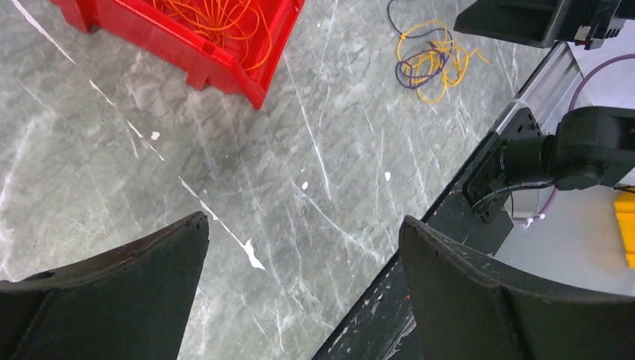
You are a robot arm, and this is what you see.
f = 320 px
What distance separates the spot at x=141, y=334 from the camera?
~9.3cm
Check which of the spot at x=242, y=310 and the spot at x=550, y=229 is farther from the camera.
the spot at x=550, y=229
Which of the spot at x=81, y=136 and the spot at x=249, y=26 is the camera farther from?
the spot at x=249, y=26
